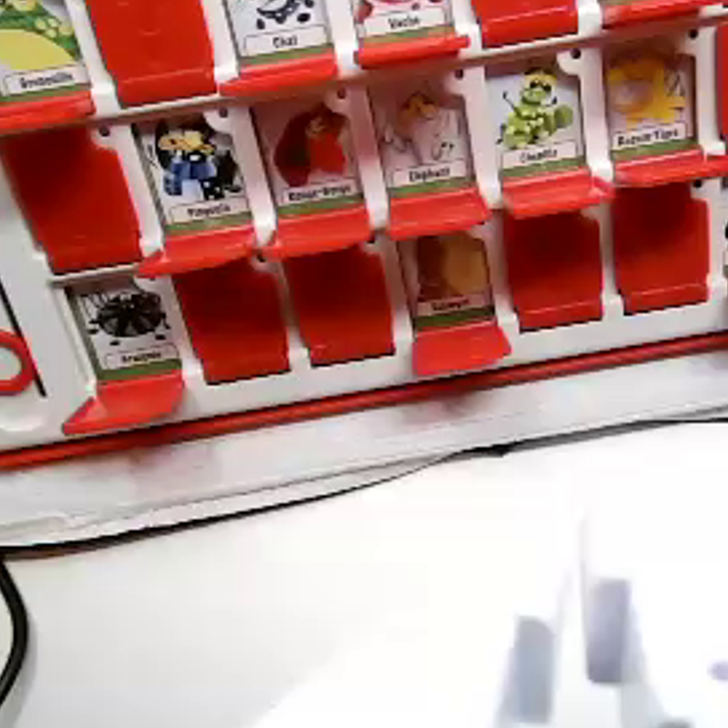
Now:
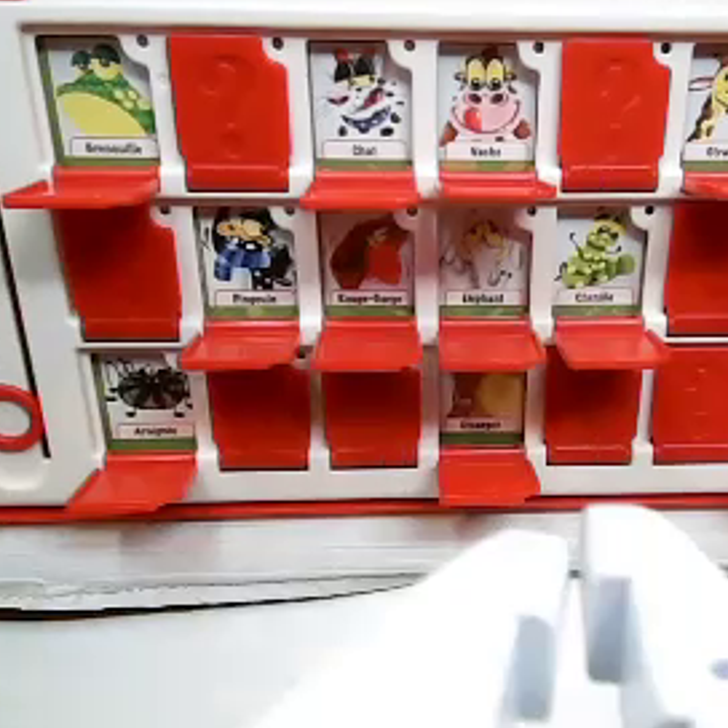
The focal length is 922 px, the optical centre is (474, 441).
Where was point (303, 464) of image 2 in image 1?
[285, 366]
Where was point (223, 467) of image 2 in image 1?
[209, 380]
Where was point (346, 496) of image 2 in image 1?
[332, 393]
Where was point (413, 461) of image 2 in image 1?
[390, 348]
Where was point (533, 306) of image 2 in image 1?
[479, 173]
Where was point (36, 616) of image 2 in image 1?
[64, 549]
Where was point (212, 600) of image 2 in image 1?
[225, 511]
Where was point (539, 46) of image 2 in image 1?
out of view
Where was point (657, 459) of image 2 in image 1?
[627, 309]
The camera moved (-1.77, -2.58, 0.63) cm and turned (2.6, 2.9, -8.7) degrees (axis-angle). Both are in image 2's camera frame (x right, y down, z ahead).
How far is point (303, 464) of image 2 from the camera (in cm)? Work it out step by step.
In image 1: (285, 366)
Lens distortion: small
With the camera's turn undone = (285, 366) rotated by (-2.6, -2.9, 8.7) degrees = (247, 376)
Disparity in y = 376 − 464 = -88 px
Pixels from centre = 376 − 441 = -65 px
Depth = (focal length × move down − pixels from centre × move ahead) ÷ disparity = (922 × (-2.58) − (-65) × 0.63) ÷ (-88) = (-2378.76 − (-40.95)) ÷ (-88) = -2337.81 ÷ (-88) = 26.6 cm
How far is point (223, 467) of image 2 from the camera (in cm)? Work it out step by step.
In image 1: (209, 380)
Lens distortion: small
With the camera's turn undone = (209, 380) rotated by (-2.6, -2.9, 8.7) degrees = (168, 378)
Disparity in y = 378 − 467 = -89 px
Pixels from centre = 378 − 441 = -63 px
Depth = (focal length × move down − pixels from centre × move ahead) ÷ disparity = (922 × (-2.58) − (-63) × 0.63) ÷ (-89) = (-2378.76 − (-39.69)) ÷ (-89) = -2339.07 ÷ (-89) = 26.3 cm
